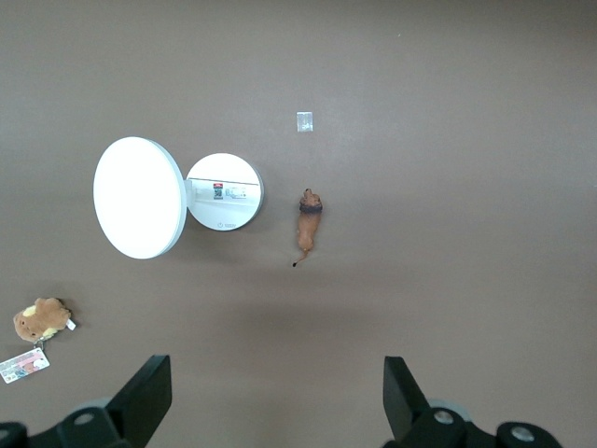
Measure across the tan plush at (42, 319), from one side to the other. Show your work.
Actual size ~ 5.7 cm
Edges: (32, 306), (53, 335)
Size in the image = sqrt((53 - 32)**2 + (335 - 306)**2) = 36 px
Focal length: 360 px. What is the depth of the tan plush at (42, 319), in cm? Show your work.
Depth = focal length * actual size / size in the image = 360 * 5.7 / 36 = 57.0 cm
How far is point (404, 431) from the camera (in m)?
0.12
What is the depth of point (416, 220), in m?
0.58
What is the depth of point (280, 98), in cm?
56.5
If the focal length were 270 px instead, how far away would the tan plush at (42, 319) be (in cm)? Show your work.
Depth = focal length * actual size / size in the image = 270 * 5.7 / 36 = 42.8 cm
